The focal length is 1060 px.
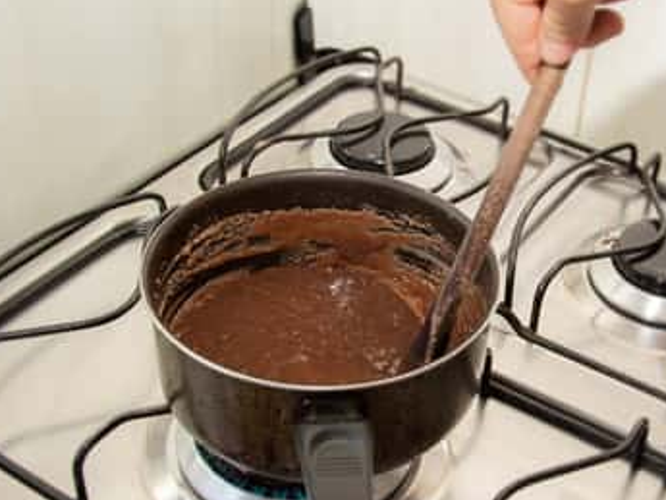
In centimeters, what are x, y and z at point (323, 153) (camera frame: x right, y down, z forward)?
(-1, -7, 78)

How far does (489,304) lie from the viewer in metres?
0.51

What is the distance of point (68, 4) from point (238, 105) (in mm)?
223

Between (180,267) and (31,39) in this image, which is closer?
(180,267)

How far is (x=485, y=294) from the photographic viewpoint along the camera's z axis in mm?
525

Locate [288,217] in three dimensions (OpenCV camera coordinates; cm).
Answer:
(-2, -2, 60)

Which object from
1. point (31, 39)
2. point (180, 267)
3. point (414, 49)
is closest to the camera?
point (180, 267)

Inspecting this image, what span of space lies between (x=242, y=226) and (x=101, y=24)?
252 millimetres

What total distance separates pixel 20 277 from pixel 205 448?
0.72 ft

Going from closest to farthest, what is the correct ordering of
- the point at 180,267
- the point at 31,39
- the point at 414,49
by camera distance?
the point at 180,267 → the point at 31,39 → the point at 414,49

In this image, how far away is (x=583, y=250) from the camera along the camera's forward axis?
2.35 feet

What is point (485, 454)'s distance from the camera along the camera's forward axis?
23.3 inches

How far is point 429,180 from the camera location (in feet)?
2.46

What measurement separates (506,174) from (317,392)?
0.15 m

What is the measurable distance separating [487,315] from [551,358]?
0.16 meters

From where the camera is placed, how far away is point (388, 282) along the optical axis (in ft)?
2.10

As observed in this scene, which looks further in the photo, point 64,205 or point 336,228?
point 64,205

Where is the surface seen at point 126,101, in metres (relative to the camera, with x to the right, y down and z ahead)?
(-0.16, -0.11, 0.82)

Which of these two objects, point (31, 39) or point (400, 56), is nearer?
point (31, 39)

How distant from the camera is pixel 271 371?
0.57 m

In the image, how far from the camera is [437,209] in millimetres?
568

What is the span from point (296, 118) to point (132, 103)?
4.9 inches

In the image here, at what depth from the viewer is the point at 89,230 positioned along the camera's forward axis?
739 mm
